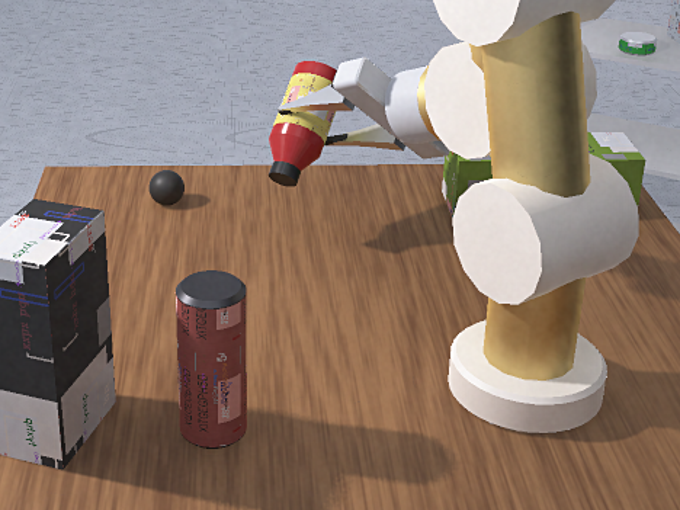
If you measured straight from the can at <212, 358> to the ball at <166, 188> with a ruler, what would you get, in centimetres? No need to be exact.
Roughly 43cm
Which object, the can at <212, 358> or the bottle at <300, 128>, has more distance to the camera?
The bottle
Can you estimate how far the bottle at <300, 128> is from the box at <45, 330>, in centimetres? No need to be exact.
Roughly 40cm
